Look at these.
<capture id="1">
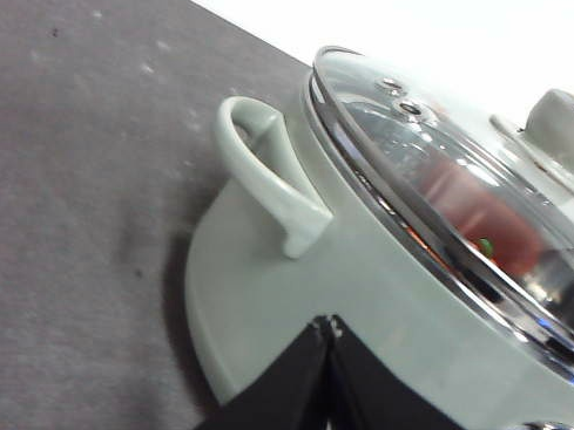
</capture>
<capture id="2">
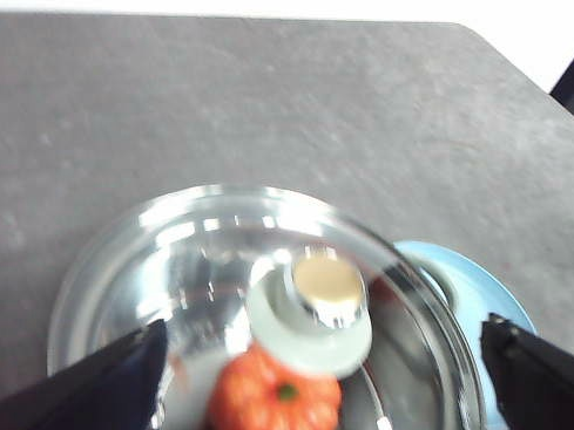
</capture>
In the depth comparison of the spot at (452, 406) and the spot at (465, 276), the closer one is the spot at (452, 406).
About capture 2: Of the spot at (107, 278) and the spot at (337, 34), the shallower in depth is the spot at (107, 278).
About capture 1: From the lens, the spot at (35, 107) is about 361 millimeters away.
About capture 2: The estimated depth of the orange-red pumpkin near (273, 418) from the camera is 303 millimeters.
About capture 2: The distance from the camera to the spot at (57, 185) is 514 millimeters.
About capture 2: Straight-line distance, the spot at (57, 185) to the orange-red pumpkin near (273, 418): 326 millimeters.
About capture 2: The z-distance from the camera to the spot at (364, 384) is 400 millimeters.
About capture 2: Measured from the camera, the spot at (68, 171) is 529 millimeters away.
